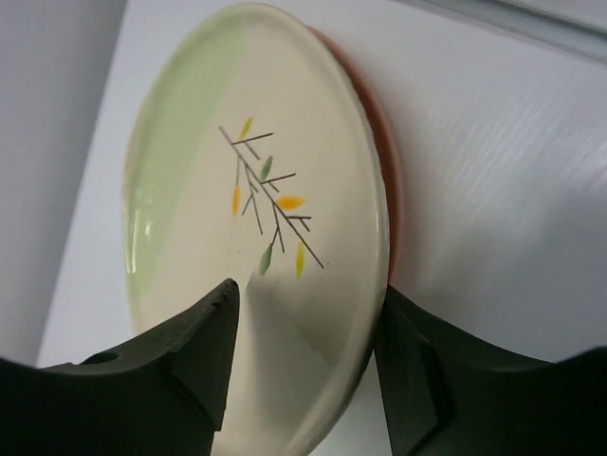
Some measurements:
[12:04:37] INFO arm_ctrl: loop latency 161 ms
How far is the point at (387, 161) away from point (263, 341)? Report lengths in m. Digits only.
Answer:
0.096
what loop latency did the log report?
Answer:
the log reported a loop latency of 161 ms.
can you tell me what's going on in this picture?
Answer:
a black gripper is at the edge of a cream-colored dish with a painted design, with something reddish-brown behind it and a pale surface around it.
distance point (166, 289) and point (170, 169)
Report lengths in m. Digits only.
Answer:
0.073
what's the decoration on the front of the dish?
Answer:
a branch with orange, yellow and green leaves
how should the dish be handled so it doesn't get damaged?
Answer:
grip it firmly but gently by the rim and set it down slowly, since it could chip or crack if dropped.
